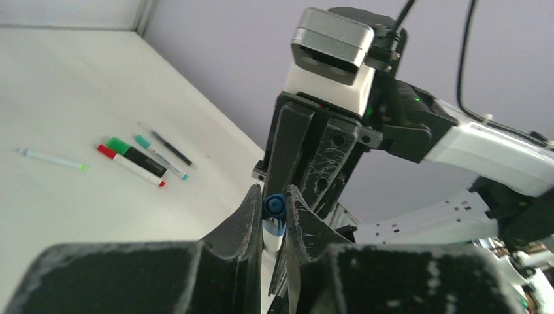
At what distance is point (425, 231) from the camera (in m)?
0.41

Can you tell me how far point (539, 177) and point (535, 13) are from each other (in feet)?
1.32

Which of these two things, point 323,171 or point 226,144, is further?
point 226,144

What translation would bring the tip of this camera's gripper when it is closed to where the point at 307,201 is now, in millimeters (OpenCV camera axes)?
(22, 12, 45)

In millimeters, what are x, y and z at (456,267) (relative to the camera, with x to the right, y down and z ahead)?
(21, 13, 32)

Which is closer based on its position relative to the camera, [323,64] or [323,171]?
[323,64]

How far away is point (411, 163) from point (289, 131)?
23.97 inches

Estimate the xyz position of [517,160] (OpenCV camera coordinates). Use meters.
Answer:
(0.269, 0.003, 0.313)

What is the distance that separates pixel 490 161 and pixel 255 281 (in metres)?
0.33

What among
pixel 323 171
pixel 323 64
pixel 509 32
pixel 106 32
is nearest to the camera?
pixel 323 64

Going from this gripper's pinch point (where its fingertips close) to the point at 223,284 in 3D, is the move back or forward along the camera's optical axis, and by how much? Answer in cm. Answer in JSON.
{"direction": "back", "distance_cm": 10.0}

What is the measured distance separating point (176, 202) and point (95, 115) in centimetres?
22.1

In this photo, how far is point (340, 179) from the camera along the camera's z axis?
0.22 metres

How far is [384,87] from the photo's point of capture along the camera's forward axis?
257 mm

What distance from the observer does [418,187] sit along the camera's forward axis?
28.28 inches

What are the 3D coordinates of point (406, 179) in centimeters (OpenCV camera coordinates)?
(33.0, 5.6, 72.2)

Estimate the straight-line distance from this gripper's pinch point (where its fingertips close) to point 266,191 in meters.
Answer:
0.05

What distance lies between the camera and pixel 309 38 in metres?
0.15

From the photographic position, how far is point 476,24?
1.845ft

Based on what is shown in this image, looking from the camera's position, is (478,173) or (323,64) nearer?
(323,64)

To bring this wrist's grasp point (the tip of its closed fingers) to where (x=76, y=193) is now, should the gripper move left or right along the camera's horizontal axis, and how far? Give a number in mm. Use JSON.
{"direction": "left", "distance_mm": 289}

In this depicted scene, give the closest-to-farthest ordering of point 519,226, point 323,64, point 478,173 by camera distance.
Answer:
point 323,64 < point 478,173 < point 519,226

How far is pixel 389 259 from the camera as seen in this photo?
33mm

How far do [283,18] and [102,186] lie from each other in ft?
1.76

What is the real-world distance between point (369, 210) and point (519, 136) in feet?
1.60

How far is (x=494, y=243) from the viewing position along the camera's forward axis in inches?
15.47

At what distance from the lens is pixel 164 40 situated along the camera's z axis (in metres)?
0.81
